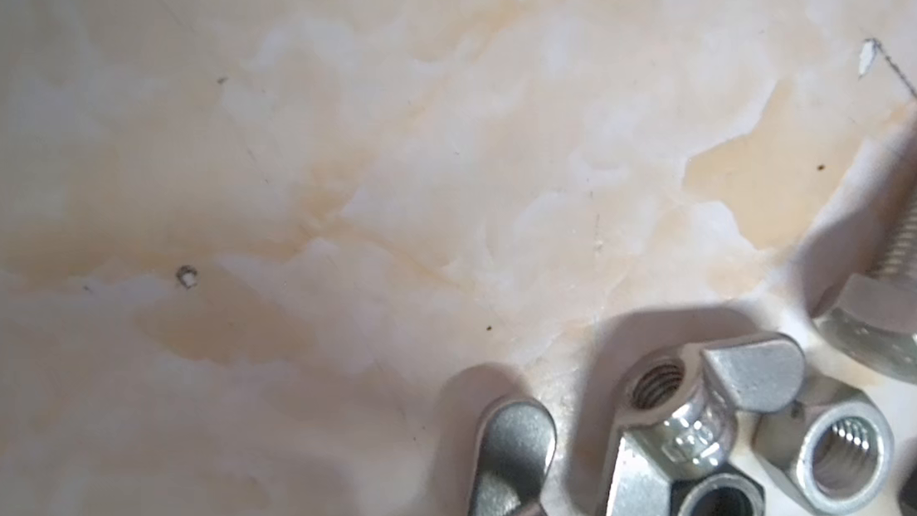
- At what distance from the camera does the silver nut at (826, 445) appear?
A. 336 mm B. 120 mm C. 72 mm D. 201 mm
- B
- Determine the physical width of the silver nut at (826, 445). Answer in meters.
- 0.025 m
